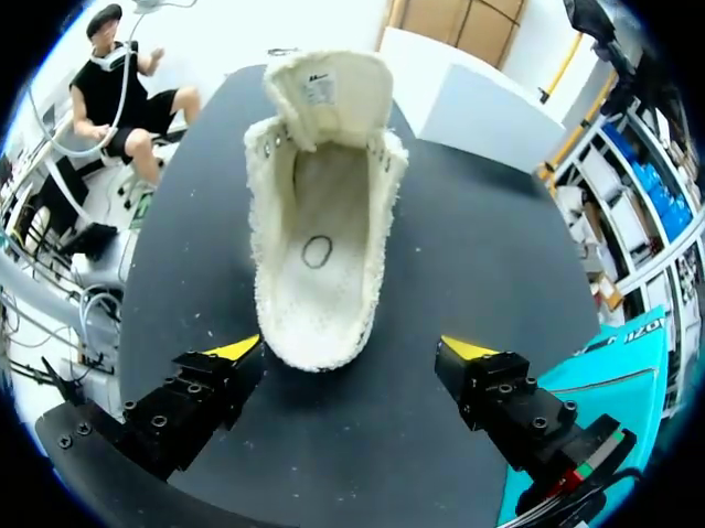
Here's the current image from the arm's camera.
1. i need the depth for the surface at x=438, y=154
roughly 298mm
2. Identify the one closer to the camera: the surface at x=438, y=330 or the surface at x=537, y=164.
the surface at x=438, y=330
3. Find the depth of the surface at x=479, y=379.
roughly 67mm
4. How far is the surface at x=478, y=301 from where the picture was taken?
roughly 202mm
